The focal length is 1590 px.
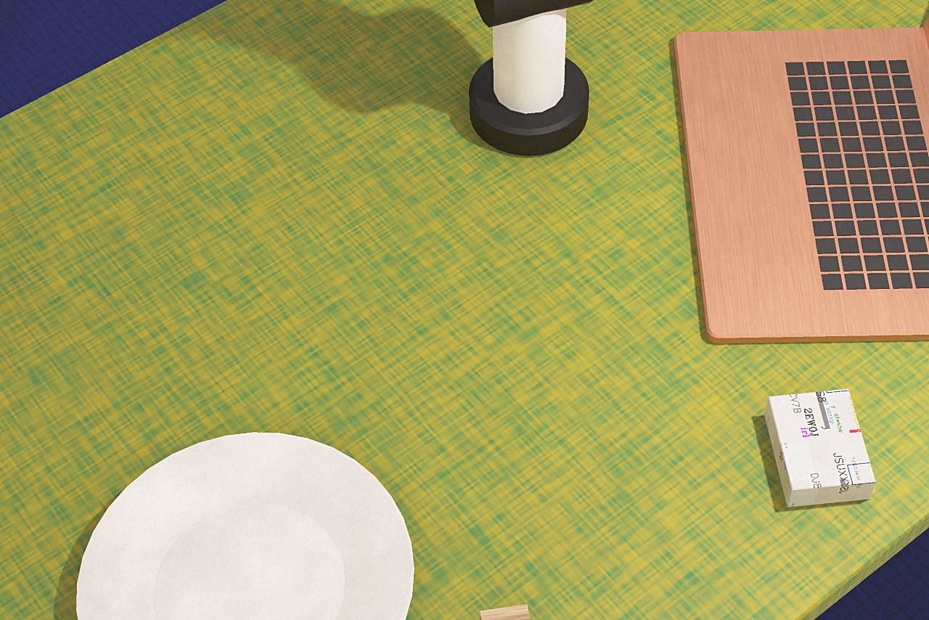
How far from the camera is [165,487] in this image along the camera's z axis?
47.71 inches

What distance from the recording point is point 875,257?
132.8cm

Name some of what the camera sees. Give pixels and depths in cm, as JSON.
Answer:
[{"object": "box", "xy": [819, 448], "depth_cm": 120.3}]

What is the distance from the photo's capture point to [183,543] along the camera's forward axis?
1196 mm

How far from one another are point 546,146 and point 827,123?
0.253 metres

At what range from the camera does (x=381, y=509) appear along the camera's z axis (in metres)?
1.192

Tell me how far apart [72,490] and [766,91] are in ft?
2.313

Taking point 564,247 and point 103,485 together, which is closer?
point 103,485

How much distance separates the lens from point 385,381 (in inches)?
50.51

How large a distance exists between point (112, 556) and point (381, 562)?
200 mm

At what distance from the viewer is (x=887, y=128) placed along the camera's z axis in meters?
1.414

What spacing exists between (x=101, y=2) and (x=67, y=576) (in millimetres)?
1750

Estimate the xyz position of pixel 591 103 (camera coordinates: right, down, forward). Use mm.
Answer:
(117, -190, 1459)

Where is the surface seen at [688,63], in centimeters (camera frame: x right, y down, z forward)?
(20.8, -22.8, 147.0)

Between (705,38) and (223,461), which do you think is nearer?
(223,461)

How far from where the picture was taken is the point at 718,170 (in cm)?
139.1

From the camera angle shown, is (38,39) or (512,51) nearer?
(512,51)

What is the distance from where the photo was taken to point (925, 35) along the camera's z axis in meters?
1.482
